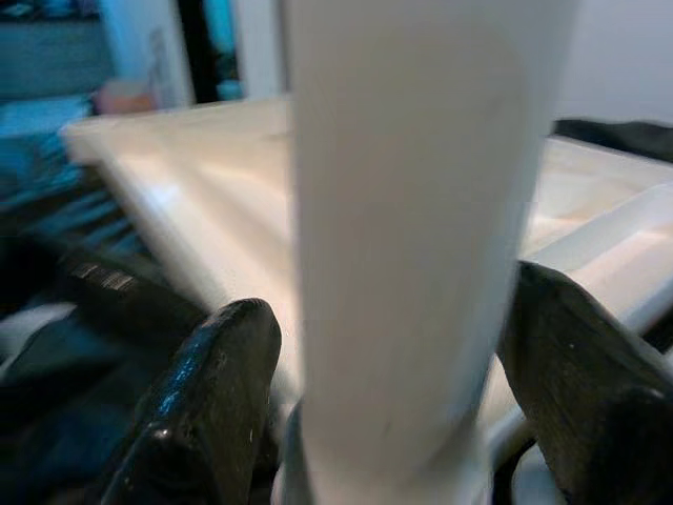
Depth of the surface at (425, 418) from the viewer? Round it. It's roughly 3in from the lens.
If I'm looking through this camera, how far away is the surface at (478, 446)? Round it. It's roughly 3in from the lens.
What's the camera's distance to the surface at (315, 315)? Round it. That's 3in.
